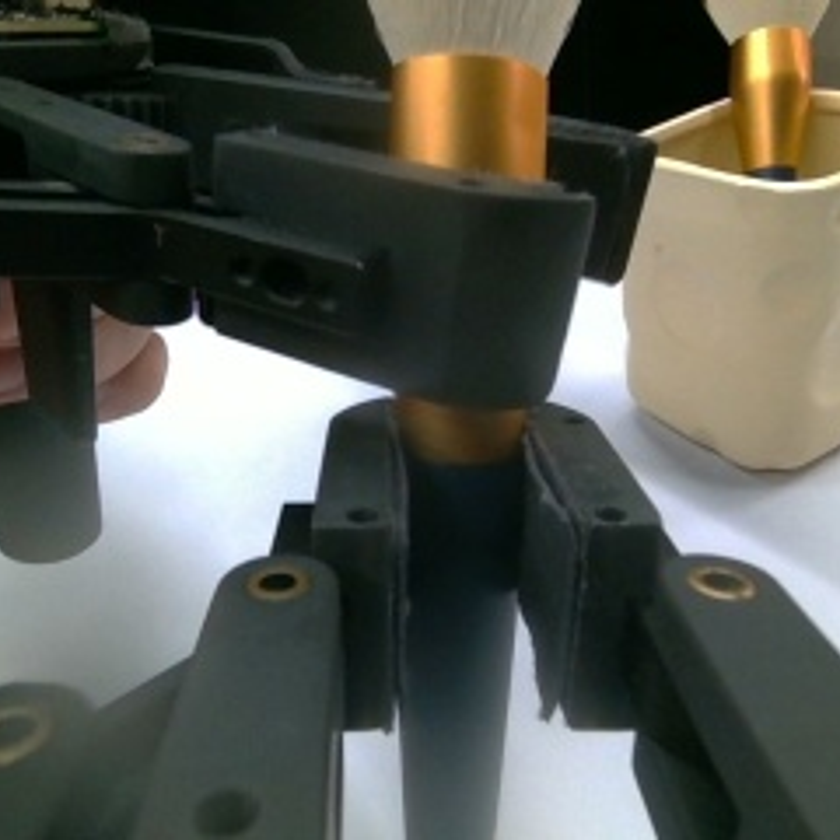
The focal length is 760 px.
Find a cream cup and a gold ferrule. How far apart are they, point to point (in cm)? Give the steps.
Cream cup: pixel (789, 299), depth: about 22.4 cm
Gold ferrule: pixel (467, 113), depth: about 7.5 cm
Offset across the image: about 11.1 cm
Depth offset = 22.4 - 7.5 = 14.9 cm
Total distance = sqrt(offset across the image^2 + depth offset^2) = sqrt(11.1^2 + 14.9^2) = 18.6 cm
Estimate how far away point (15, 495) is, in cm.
19.4
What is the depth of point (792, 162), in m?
0.262
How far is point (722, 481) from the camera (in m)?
0.273
